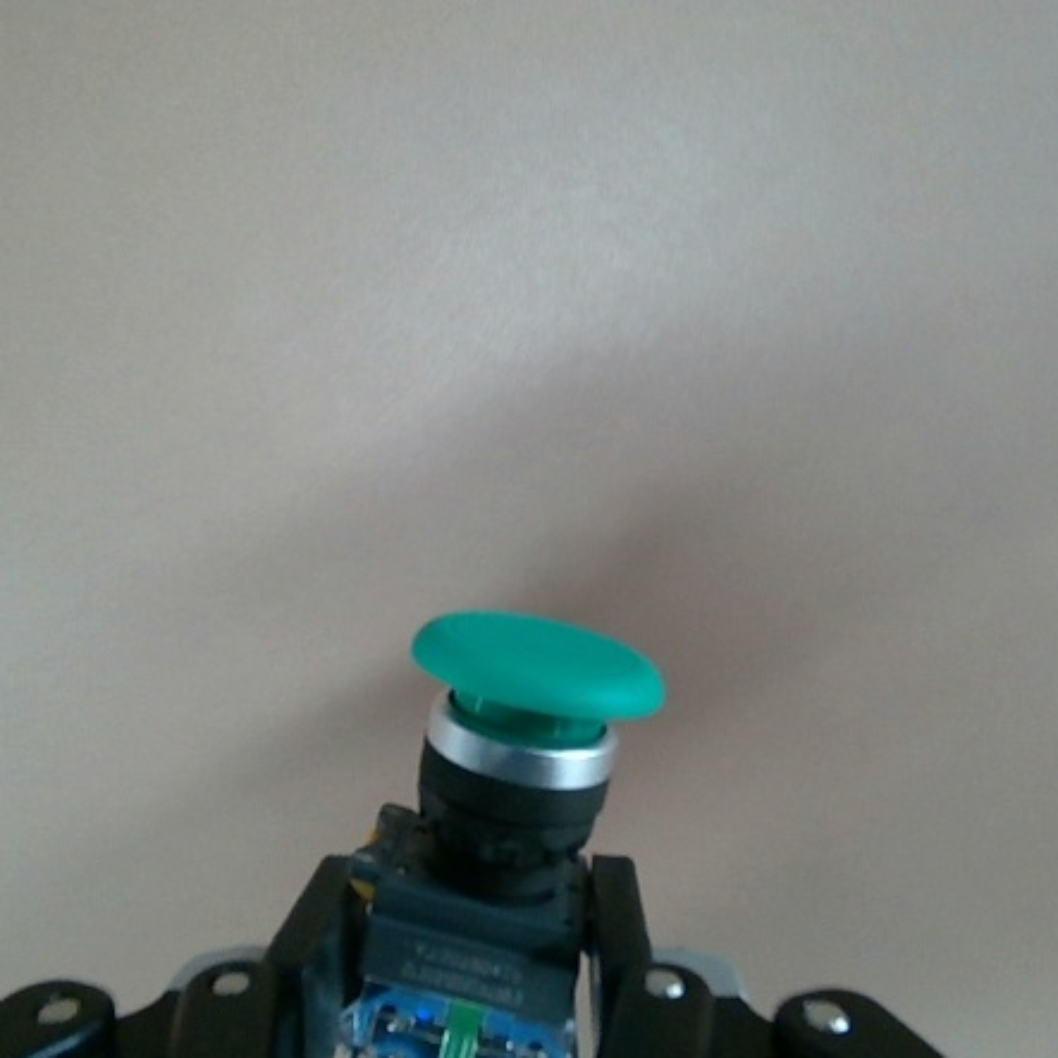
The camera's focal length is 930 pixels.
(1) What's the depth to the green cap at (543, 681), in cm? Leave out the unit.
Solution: 13.3
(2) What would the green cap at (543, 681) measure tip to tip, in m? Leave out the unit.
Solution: 0.038
